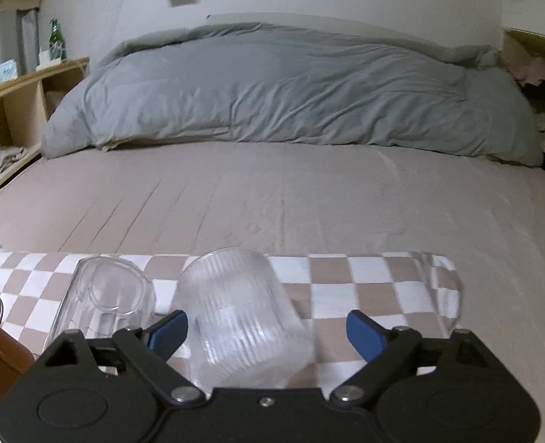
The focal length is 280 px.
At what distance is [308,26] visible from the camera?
34.48 inches

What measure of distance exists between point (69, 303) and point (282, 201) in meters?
0.395

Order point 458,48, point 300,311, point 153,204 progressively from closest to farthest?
point 300,311 → point 153,204 → point 458,48

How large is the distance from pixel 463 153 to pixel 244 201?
0.732m

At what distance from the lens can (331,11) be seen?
85.0cm

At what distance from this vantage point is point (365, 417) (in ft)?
0.146

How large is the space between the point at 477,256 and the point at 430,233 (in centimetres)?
9.5

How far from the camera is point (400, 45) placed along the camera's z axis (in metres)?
0.839

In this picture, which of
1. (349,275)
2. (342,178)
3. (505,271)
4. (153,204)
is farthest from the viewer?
(342,178)

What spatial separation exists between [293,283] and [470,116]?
0.897 meters

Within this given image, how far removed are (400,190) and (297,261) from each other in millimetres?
384

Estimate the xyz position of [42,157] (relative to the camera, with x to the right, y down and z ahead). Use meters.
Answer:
(-0.777, -0.237, 0.693)

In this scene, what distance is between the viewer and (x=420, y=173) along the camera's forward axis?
60.8 cm

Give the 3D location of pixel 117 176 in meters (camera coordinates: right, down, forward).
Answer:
(-0.364, -0.113, 0.585)

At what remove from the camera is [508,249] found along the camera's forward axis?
15.10 inches

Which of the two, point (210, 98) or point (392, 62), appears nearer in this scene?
point (210, 98)

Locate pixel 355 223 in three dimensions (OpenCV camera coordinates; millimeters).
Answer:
(135, 3, 444)

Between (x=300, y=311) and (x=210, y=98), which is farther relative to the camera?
(x=210, y=98)

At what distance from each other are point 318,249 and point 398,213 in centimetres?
19.0

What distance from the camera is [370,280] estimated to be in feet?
0.786

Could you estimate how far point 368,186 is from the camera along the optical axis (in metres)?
0.547

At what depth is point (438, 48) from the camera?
848 millimetres

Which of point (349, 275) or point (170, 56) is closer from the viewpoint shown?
point (349, 275)
